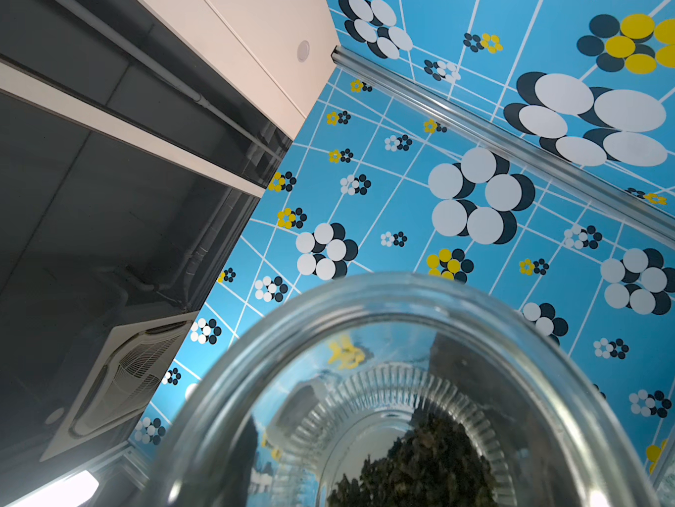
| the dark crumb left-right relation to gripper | Right. |
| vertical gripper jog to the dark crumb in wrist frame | 1.0 centimeters down. |
